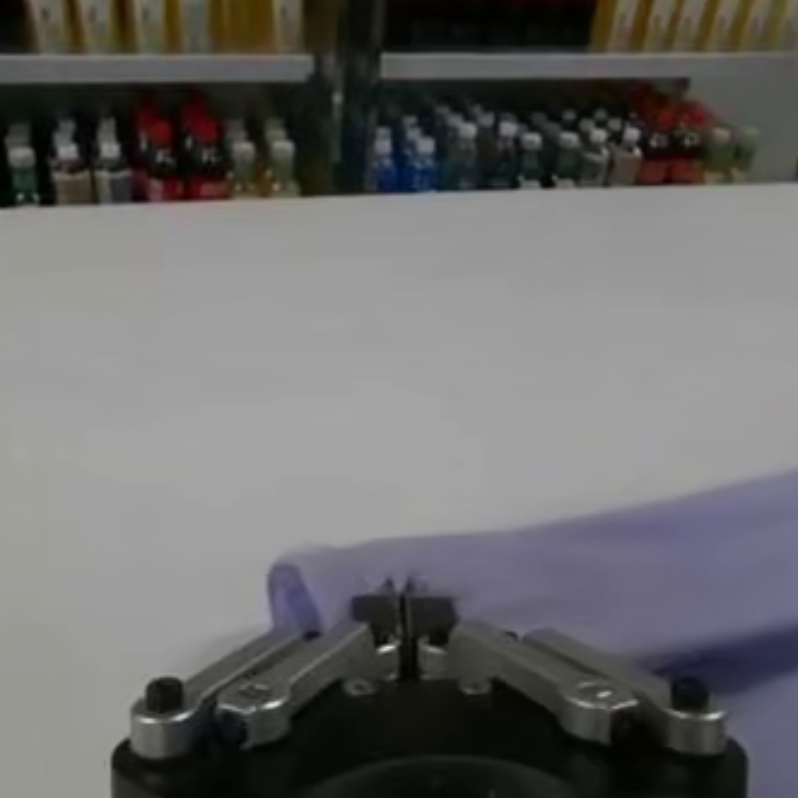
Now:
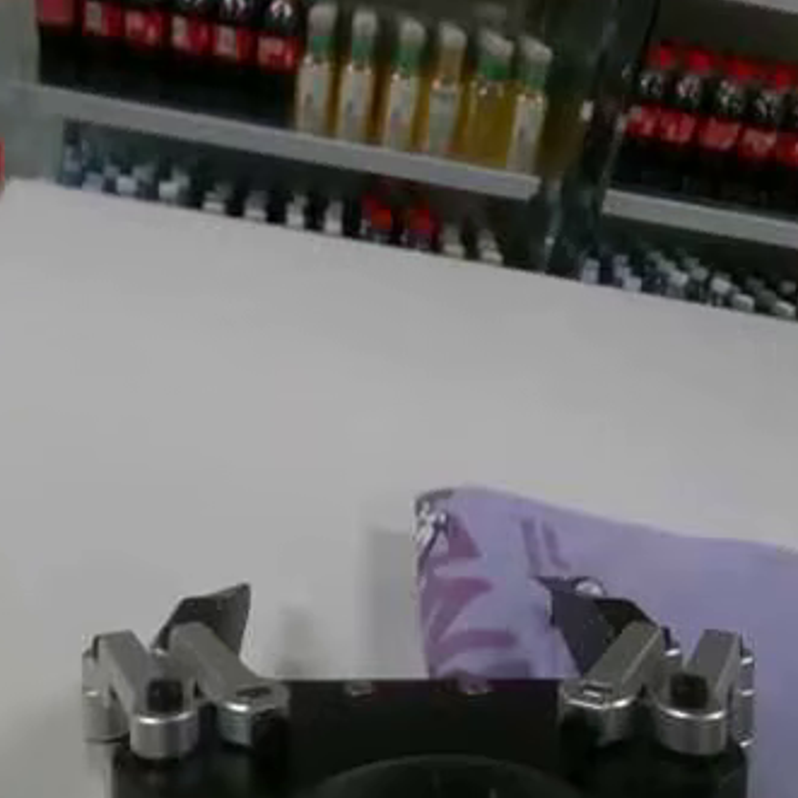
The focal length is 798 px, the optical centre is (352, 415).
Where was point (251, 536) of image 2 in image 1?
[104, 617]
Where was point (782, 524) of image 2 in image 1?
[600, 431]
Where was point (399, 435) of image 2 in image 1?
[228, 443]
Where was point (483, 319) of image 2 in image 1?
[285, 269]
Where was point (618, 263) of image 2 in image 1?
[408, 126]
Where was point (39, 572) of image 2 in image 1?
out of view
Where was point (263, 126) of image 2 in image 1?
[1, 53]
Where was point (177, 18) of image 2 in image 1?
out of view
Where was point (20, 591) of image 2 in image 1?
out of view
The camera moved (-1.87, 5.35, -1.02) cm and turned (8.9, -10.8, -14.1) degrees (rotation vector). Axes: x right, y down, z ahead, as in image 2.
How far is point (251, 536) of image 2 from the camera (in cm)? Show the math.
Match in image 1: (104, 617)
Lens distortion: small
Corrected for the turn = (104, 617) rotated by (-8.9, 10.8, 14.1) degrees = (197, 692)
Shift in y = 692 - 536 = 156 px
Pixels from centre = 692 - 415 = 277 px
Depth = (focal length * move down - pixels from centre * move ahead) / shift = (798 * 5.35 - 277 * (-1.02)) / 156 = (4269.3 - (-282.54)) / 156 = 4551.84 / 156 = 29.2 cm
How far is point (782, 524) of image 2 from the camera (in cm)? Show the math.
Match in image 1: (600, 431)
Lens distortion: small
Corrected for the turn = (600, 431) rotated by (-8.9, 10.8, 14.1) degrees = (755, 649)
Shift in y = 649 - 524 = 125 px
Pixels from centre = 649 - 415 = 234 px
Depth = (focal length * move down - pixels from centre * move ahead) / shift = (798 * 5.35 - 234 * (-1.02)) / 125 = (4269.3 - (-238.68)) / 125 = 4507.98 / 125 = 36.1 cm
